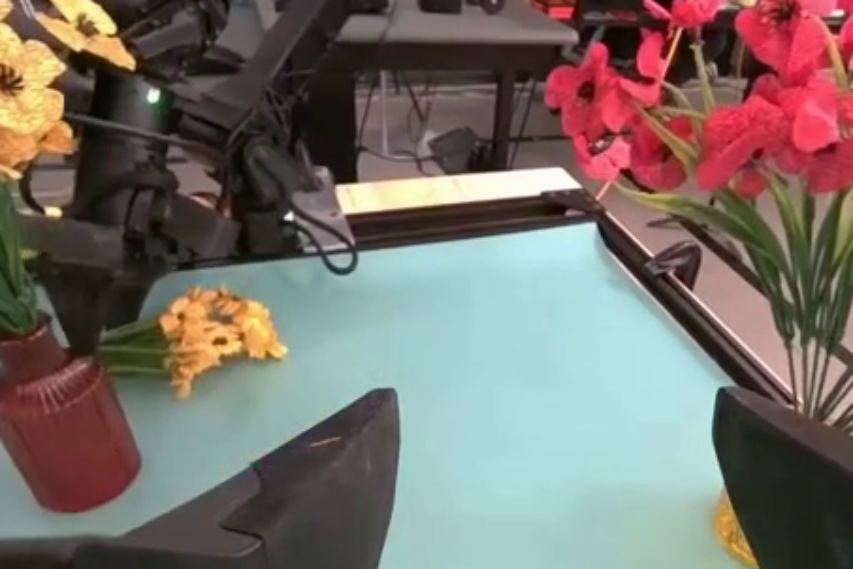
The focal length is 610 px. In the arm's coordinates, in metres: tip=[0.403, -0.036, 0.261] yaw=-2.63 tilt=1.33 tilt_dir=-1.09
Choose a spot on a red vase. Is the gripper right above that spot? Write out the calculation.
Red vase: pixel (61, 422)
Going straight down, the gripper lands: below the picture
Offset right in the picture ~ -0.246 m
Offset up in the picture ~ 0.163 m
Picture right, in the arm's axes = (cos(yaw), sin(yaw)) = (cos(-2.63), sin(-2.63)) = (-0.872, -0.490)
Picture up, in the arm's axes = (-sin(yaw), cos(yaw)) = (0.490, -0.872)
Move = offset right * picture right + offset up * picture up = -0.246 * (-0.872, -0.490) + 0.163 * (0.490, -0.872) = (0.294, -0.022) m
New position = tip + move = (0.403, -0.036) + (0.294, -0.022) = (0.697, -0.058) m
Distance to move = sqrt(0.294**2 + (-0.022)**2) = 0.295 m
Lined up (within 0.02 m)? 0.295 >= 0.02, so no
